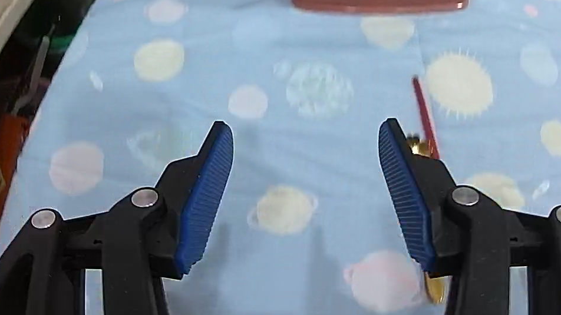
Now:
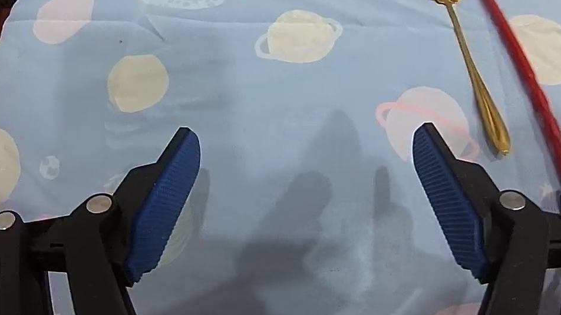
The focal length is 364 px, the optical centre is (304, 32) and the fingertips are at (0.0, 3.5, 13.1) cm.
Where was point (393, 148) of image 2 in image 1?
[355, 298]
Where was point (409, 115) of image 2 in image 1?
[371, 274]
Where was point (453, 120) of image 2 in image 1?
[407, 277]
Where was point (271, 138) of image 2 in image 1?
[261, 292]
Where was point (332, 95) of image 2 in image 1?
[308, 259]
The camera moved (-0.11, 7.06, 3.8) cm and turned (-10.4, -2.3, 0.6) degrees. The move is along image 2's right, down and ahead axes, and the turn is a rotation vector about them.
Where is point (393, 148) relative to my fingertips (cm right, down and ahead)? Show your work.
Match in image 1: (355, 298)
Lens distortion: too large to triangulate
Estimated depth ≈ 15.7 cm
Right of the camera ≈ 4.1 cm
Down from the camera ≈ 5.3 cm
From the fingertips = (right, down, depth) - fingertips = (4.1, 5.3, 15.7) - (0.0, 3.5, 13.1) = (4.1, 1.8, 2.6) cm
Is that point where the fingertips would close? no
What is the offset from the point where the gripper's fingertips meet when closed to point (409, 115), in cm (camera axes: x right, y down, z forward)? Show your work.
Match in image 1: (371, 274)
Lens distortion: too large to triangulate
Estimated depth ≈ 16.5 cm
Right of the camera ≈ 5.0 cm
Down from the camera ≈ 3.9 cm
From the fingertips = (right, down, depth) - fingertips = (5.0, 3.9, 16.5) - (0.0, 3.5, 13.1) = (5.0, 0.4, 3.4) cm
Is that point where the fingertips would close? no
